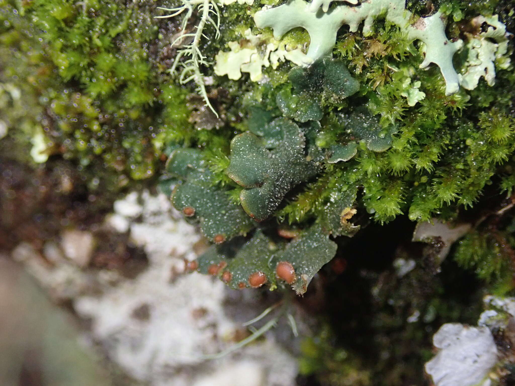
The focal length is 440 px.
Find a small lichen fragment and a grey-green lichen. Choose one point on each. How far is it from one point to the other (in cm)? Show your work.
Small lichen fragment: pixel (270, 260), depth ≈ 4.9 cm
Grey-green lichen: pixel (485, 52), depth ≈ 4.3 cm
Gap in the image plane ≈ 3.0 cm
Depth gap = 4.9 - 4.3 = 0.6 cm
Distance = sqrt(gap in the image plane^2 + depth gap^2) = sqrt(3.0^2 + 0.6^2) = 3.1 cm
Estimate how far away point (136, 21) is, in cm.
4.9
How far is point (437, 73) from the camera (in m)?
0.04
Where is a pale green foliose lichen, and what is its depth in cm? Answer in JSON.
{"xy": [255, 56], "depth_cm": 4.6}
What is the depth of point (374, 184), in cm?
4.4
